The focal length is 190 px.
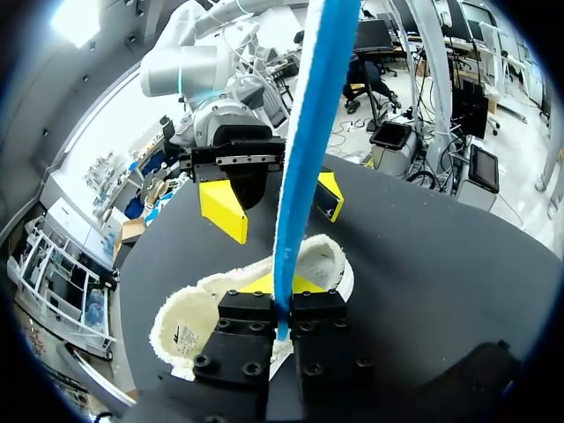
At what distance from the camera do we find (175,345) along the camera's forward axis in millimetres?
91

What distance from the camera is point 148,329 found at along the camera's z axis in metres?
0.250

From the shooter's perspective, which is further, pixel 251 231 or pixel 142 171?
pixel 142 171

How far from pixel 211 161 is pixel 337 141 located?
5.514 ft

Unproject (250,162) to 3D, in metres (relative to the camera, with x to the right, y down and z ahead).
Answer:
(-0.032, -0.043, 0.175)

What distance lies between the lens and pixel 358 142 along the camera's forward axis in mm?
1511

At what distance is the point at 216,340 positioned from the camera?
0.183 ft

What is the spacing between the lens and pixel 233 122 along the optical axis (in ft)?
0.584

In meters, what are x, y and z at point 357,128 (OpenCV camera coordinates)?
(0.733, -0.788, 1.646)

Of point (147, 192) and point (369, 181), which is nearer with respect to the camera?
point (369, 181)

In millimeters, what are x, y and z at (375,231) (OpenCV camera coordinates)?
(111, 29, 205)

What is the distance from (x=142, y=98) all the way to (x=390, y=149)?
477.9 centimetres

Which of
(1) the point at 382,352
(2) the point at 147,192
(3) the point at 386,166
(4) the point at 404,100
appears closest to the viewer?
(1) the point at 382,352

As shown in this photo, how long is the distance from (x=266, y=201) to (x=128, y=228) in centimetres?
139.0

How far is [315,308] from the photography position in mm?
74

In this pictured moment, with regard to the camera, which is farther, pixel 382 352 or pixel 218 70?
pixel 218 70

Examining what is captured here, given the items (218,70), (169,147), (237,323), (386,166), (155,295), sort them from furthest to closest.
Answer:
(169,147)
(386,166)
(155,295)
(218,70)
(237,323)

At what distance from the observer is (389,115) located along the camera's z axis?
100.6 cm

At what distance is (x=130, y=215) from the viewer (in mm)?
3043

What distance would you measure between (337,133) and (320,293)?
188.5 cm

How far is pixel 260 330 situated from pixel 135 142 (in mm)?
4778

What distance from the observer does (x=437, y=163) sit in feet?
2.508

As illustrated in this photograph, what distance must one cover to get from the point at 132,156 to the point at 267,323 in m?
4.757
